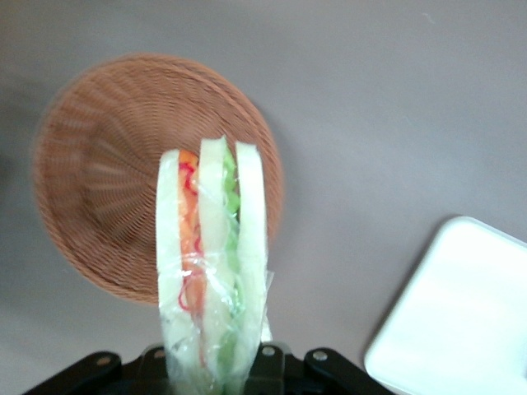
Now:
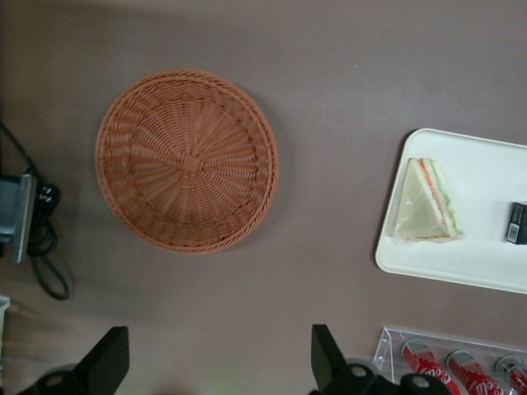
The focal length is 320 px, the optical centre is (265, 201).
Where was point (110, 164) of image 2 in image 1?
[54, 154]
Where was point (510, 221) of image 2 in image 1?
out of view
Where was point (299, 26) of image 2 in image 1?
[350, 48]
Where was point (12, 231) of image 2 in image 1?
out of view
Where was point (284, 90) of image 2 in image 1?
[308, 122]
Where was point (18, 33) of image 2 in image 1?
out of view
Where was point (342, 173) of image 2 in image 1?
[352, 244]
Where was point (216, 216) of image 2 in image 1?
hidden
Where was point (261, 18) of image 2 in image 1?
[305, 23]
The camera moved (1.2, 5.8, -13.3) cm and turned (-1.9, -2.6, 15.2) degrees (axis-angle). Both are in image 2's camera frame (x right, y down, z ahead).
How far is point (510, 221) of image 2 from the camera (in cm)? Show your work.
Same point in image 1: out of view, so can't triangulate
Estimated depth ~ 57.1 cm
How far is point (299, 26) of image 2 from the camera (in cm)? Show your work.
Same point in image 1: (350, 48)
Lens distortion: small
Without the rotation = (350, 48) rotated by (1.9, 2.6, -15.2) degrees = (321, 14)
Disparity in x = 321 - 299 = 22 px
Pixels from centre = 321 - 265 = 56 px
Depth = (focal length * move right - pixels from centre * move ahead) / disparity = (320 * 1.2 - 56 * (-13.3)) / 22 = (384 - (-744.8)) / 22 = 1128.8 / 22 = 51.3 cm
